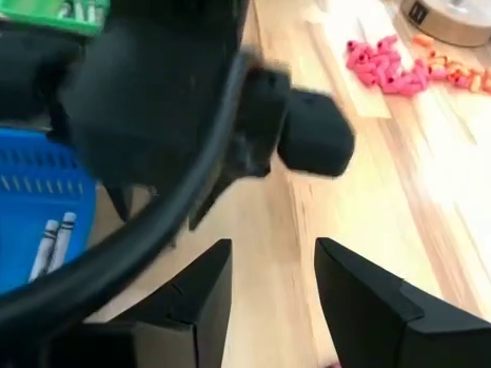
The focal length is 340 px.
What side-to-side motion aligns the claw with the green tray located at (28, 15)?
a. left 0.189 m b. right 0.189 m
a
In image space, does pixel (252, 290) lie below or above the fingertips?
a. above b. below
b
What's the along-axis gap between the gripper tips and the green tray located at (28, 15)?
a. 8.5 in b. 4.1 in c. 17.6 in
a
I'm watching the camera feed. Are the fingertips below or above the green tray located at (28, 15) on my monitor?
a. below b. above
a
